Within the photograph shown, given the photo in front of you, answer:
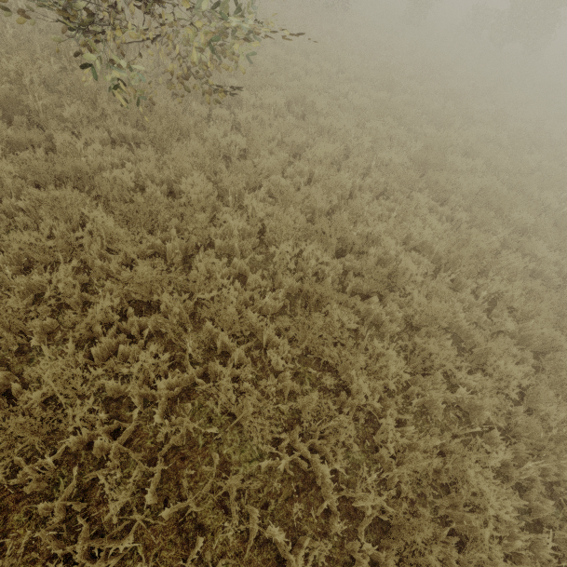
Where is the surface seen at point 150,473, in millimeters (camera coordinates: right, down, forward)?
(-1328, 1888, 2998)

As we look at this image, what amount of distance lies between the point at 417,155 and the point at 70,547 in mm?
8868

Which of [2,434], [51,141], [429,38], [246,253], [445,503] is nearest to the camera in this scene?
[2,434]

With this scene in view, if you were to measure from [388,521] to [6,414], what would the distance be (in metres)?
3.99

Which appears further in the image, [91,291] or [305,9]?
[305,9]

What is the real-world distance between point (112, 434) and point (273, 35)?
14135 millimetres

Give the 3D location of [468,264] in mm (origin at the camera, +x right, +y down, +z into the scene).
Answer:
(3603, -370, 5809)

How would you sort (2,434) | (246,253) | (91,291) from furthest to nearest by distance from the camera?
1. (246,253)
2. (91,291)
3. (2,434)

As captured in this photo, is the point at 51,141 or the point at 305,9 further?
the point at 305,9

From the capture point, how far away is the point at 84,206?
4.53 meters

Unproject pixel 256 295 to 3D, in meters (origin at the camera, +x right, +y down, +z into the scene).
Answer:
(-0.37, 0.16, 4.10)

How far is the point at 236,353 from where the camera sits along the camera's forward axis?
11.7ft

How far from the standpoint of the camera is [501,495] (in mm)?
3347

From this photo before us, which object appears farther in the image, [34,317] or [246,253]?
[246,253]

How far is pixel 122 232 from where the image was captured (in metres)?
4.00

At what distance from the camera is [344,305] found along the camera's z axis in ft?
15.1

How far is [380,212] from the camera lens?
6.17 meters

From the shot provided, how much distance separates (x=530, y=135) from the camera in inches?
428

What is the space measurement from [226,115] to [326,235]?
13.9 ft

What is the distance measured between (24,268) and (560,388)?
301 inches

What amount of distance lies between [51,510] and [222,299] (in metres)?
2.62

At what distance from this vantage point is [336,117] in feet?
27.1

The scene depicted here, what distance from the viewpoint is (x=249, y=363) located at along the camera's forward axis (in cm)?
368
